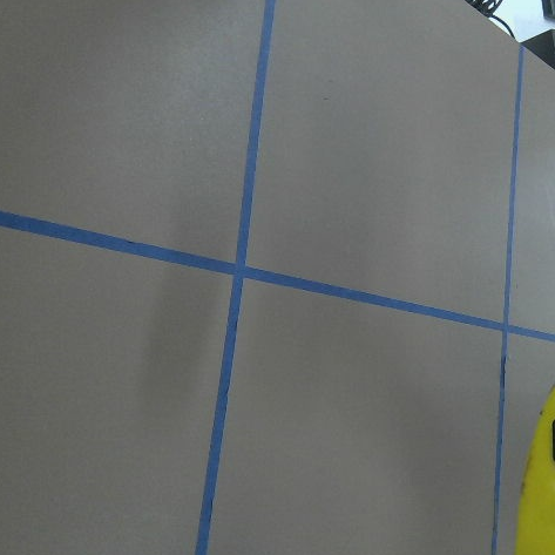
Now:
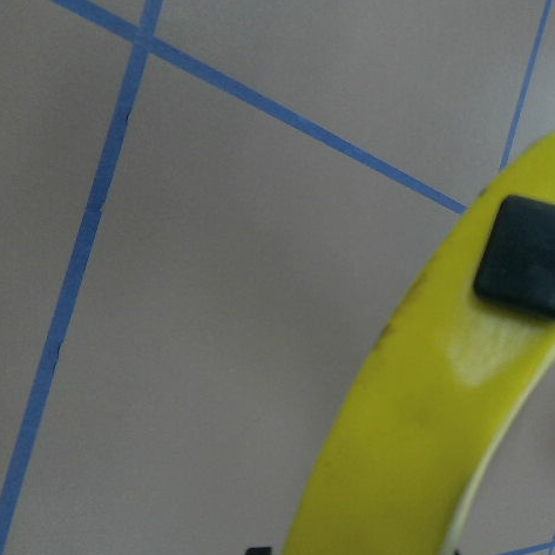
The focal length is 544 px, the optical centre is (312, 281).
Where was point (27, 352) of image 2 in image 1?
[191, 510]
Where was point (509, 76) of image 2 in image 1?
[497, 209]
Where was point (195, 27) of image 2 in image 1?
[269, 251]
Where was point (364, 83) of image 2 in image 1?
[388, 251]
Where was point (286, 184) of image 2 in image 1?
[346, 340]
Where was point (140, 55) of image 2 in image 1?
[238, 280]
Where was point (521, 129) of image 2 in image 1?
[516, 246]
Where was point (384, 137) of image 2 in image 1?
[410, 285]
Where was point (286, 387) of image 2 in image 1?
[373, 500]
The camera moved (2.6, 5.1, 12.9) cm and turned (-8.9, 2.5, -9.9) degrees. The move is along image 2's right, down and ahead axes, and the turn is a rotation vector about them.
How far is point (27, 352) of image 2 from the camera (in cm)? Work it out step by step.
In image 1: (191, 510)
Lens distortion: small
With the camera's turn undone = (191, 510) rotated by (8.9, -2.5, 9.9) degrees = (143, 394)
Shift in x = 143 - 27 = 116 px
Pixels from centre = 143 - 312 = -169 px
Depth = (focal length * move right - pixels from centre * move ahead) / shift = (544 * 2.6 - (-169) * 12.9) / 116 = (1414.4 - (-2180.1)) / 116 = 3594.5 / 116 = 31.0 cm
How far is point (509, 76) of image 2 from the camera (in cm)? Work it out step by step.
In image 1: (497, 209)
Lens distortion: small
With the camera's turn undone = (497, 209) rotated by (8.9, -2.5, 9.9) degrees = (493, 155)
Shift in y = 155 - 76 = 79 px
Pixels from centre = 155 - 281 = -126 px
Depth = (focal length * move down - pixels from centre * move ahead) / shift = (544 * 5.1 - (-126) * 12.9) / 79 = (2774.4 - (-1625.4)) / 79 = 4399.8 / 79 = 55.7 cm
